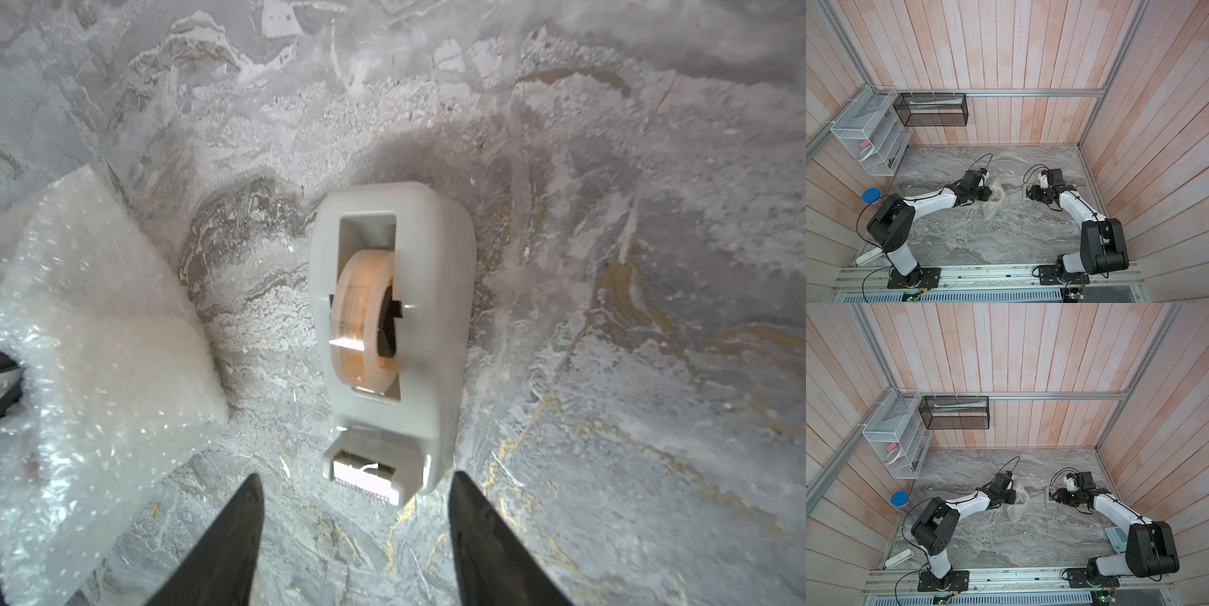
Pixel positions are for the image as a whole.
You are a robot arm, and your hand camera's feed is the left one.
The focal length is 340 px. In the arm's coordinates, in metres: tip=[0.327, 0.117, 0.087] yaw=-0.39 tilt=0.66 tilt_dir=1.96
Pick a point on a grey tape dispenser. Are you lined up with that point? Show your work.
Grey tape dispenser: at (439, 315)
Where the gripper would land if lowered vertically: (416, 435)
Error right in the picture ≈ 0.012 m
Error up in the picture ≈ 0.046 m
Picture right, in the arm's axes = (cos(yaw), sin(yaw)) = (cos(-0.39), sin(-0.39)) = (0.925, -0.380)
Picture up, in the arm's axes = (-sin(yaw), cos(yaw)) = (0.380, 0.925)
Move = error right · picture right + error up · picture up = 0.012 · (0.925, -0.380) + 0.046 · (0.380, 0.925) = (0.029, 0.038) m
Target = tip + move = (0.327, 0.117) + (0.029, 0.038) = (0.356, 0.155) m
Distance to move = √(0.029² + 0.038²) = 0.048 m
Lined up (within 0.02 m)? 0.048 ≥ 0.02, so no
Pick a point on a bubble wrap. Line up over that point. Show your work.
Bubble wrap: at (104, 342)
Where the gripper would land if lowered vertically: (416, 435)
Error right in the picture ≈ -0.148 m
Error up in the picture ≈ 0.029 m
Picture right, in the arm's axes = (cos(yaw), sin(yaw)) = (cos(-0.39), sin(-0.39)) = (0.925, -0.380)
Picture up, in the arm's axes = (-sin(yaw), cos(yaw)) = (0.380, 0.925)
Move = error right · picture right + error up · picture up = -0.148 · (0.925, -0.380) + 0.029 · (0.380, 0.925) = (-0.126, 0.083) m
Target = tip + move = (0.327, 0.117) + (-0.126, 0.083) = (0.201, 0.200) m
Distance to move = √((-0.126)² + 0.083²) = 0.151 m
Lined up already (within 0.02 m)? 0.151 ≥ 0.02, so no
